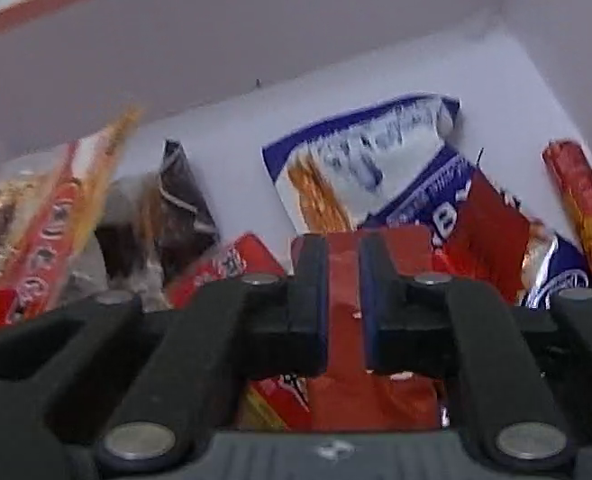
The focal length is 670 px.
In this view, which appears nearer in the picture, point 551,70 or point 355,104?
point 551,70

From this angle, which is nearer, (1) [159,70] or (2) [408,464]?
(2) [408,464]

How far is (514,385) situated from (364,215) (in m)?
0.254

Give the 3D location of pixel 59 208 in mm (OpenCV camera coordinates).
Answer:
(-72, -7, 196)

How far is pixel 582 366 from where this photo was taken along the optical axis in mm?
79

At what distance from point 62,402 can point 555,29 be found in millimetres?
312

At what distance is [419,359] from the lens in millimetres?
98

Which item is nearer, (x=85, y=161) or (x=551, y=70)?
(x=85, y=161)

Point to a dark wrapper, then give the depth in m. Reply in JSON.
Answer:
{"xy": [183, 203], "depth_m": 0.316}

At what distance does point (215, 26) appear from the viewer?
36.7cm

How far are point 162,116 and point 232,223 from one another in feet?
0.329

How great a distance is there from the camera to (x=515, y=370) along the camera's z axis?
0.241 ft

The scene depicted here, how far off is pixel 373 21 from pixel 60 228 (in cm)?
25.9

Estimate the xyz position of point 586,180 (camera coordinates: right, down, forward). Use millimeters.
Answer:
(137, -24, 296)

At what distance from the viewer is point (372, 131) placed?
33.2 cm

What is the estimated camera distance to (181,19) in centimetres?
36.0

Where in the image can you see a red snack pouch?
(368,386)

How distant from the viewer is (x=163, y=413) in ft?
0.221

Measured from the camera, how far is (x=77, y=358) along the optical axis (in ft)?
0.257
